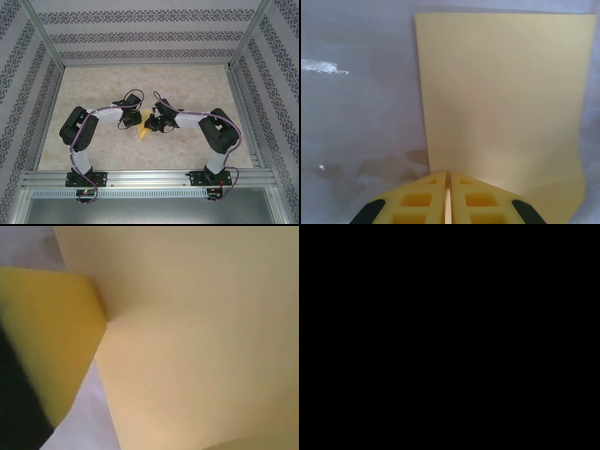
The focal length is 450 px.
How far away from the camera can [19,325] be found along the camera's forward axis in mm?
83

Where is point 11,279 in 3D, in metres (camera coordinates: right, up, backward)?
(-0.026, 0.011, -0.085)

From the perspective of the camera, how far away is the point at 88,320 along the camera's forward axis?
0.107 metres

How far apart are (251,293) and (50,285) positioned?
0.042 m

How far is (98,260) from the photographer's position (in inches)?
4.49

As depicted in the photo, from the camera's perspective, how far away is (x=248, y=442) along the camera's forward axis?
9.5cm

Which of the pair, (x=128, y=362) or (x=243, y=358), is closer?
(x=243, y=358)

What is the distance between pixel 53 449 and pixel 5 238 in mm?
75

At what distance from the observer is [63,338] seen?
93 mm

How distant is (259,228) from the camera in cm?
8.2

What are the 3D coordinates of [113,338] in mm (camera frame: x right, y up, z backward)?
(-10, -1, -119)

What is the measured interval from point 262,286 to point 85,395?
0.071m

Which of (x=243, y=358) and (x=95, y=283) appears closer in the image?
(x=243, y=358)

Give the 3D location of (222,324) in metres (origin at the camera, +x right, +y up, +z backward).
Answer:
(0.015, 0.003, -0.093)

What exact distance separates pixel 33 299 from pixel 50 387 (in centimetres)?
1.8

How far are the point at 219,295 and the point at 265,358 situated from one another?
1.6 cm

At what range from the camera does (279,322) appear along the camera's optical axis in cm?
8.3

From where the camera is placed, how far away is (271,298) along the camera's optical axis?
0.273 feet

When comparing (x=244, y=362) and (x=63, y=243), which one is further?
(x=63, y=243)

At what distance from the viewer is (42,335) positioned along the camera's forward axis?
0.087m
